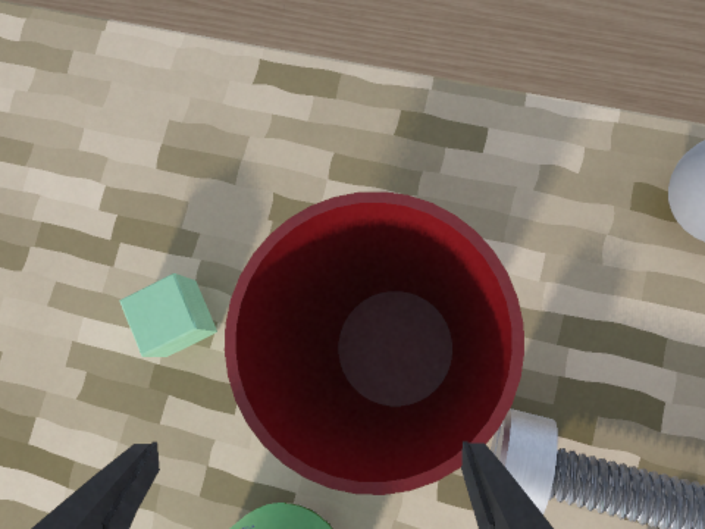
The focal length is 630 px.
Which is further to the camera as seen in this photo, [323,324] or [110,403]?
[110,403]

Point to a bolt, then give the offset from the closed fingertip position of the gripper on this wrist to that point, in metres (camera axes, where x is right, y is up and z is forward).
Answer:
(629, 487), offset (0.107, -0.038, 0.087)

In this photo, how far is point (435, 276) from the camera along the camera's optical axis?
0.217 meters

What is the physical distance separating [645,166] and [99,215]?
0.244m

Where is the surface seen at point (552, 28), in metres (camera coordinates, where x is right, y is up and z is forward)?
(0.365, 0.429, 1.138)

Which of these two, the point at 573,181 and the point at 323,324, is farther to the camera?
the point at 573,181

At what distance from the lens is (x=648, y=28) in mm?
1116

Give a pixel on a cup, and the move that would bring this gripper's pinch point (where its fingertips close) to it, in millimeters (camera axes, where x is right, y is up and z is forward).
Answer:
(373,343), offset (18, 8, 128)

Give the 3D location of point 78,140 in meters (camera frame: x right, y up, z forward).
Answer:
(-0.130, 0.059, 0.299)

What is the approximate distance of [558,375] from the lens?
0.837 ft

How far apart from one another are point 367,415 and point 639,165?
0.508 ft

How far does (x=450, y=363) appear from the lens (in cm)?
25.7

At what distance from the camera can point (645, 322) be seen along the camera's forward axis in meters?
0.254

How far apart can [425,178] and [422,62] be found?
3.122 ft

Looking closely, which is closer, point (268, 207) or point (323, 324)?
point (323, 324)

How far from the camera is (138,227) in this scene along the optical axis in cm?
28.8

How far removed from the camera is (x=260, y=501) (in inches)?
10.33

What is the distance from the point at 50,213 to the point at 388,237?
18.4 cm

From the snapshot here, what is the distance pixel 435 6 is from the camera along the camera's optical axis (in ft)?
3.851

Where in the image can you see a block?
(168, 316)
